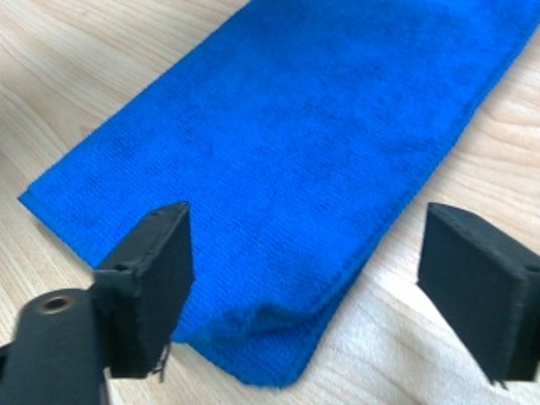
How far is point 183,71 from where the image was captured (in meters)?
0.21

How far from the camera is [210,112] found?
187 mm

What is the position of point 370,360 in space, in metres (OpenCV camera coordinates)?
(0.034, 0.053, 0.122)

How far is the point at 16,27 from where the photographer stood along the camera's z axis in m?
0.29

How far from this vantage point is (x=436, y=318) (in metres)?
0.13

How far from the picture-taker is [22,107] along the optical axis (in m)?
0.23

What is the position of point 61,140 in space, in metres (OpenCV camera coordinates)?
(-0.117, -0.035, 0.207)

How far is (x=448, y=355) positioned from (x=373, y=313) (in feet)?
0.09

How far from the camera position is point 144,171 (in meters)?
0.17

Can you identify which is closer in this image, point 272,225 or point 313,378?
point 313,378

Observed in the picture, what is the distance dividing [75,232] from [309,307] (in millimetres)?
109

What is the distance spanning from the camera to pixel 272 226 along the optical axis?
0.15 m

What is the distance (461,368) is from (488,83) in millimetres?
130

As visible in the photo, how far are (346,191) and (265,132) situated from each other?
0.05 m

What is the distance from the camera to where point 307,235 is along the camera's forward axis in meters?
0.14

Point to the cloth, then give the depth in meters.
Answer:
[296,144], 0.167 meters

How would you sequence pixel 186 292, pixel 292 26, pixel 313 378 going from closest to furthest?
pixel 186 292, pixel 313 378, pixel 292 26

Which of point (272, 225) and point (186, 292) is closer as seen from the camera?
point (186, 292)
